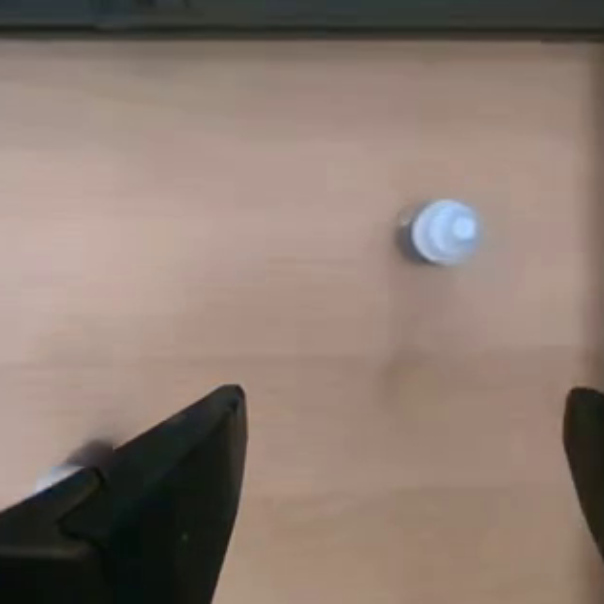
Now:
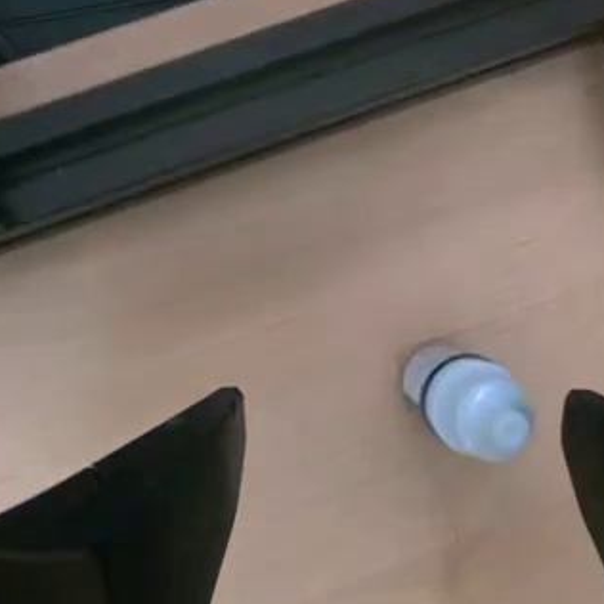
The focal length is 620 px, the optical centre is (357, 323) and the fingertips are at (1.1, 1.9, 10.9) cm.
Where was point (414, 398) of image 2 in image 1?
[404, 225]
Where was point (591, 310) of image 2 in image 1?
[546, 228]
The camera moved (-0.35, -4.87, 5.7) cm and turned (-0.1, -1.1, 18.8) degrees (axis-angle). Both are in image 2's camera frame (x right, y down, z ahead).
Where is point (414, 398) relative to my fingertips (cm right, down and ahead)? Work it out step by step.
Same point in image 1: (404, 225)
Lens distortion: small
With the camera's turn undone = (404, 225) rotated by (0.1, 1.1, -18.8) degrees = (381, 212)
Shift in y = 212 − 398 = -186 px
Pixels from centre = 212 − 323 = -111 px
Depth = (focal length × move down − pixels from centre × move ahead) ÷ shift = (620 × (-4.87) − (-111) × 5.7) ÷ (-186) = (-3019.4 − (-632.7)) ÷ (-186) = -2386.7 ÷ (-186) = 12.8 cm
Right of the camera = (x − centre x) × depth ÷ focal length = (414 − 357) × 12.8 ÷ 620 = 1.2 cm
Down from the camera = (y − centre y) × depth ÷ focal length = (398 − 323) × 12.8 ÷ 620 = 1.5 cm
From the fingertips = (right, down, depth) − fingertips = (1.2, 1.5, 12.8) − (1.1, 1.9, 10.9) = (0.1, -0.4, 1.9) cm
Is that point where the fingertips would close? no
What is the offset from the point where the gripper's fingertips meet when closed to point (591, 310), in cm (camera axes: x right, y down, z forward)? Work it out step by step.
Same point in image 1: (546, 228)
Lens distortion: small
With the camera's turn undone = (546, 228) rotated by (0.1, 1.1, -18.8) degrees = (518, 168)
Shift in y = 168 − 310 = -142 px
Pixels from centre = 168 − 323 = -155 px
Depth = (focal length × move down − pixels from centre × move ahead) ÷ shift = (620 × (-4.87) − (-155) × 5.7) ÷ (-142) = (-3019.4 − (-883.5)) ÷ (-142) = -2135.9 ÷ (-142) = 15.0 cm
Right of the camera = (x − centre x) × depth ÷ focal length = (591 − 357) × 15.0 ÷ 620 = 5.7 cm
Down from the camera = (y − centre y) × depth ÷ focal length = (310 − 323) × 15.0 ÷ 620 = -0.3 cm
From the fingertips = (right, down, depth) − fingertips = (5.7, -0.3, 15.0) − (1.1, 1.9, 10.9) = (4.6, -2.2, 4.1) cm
Is that point where the fingertips would close? no
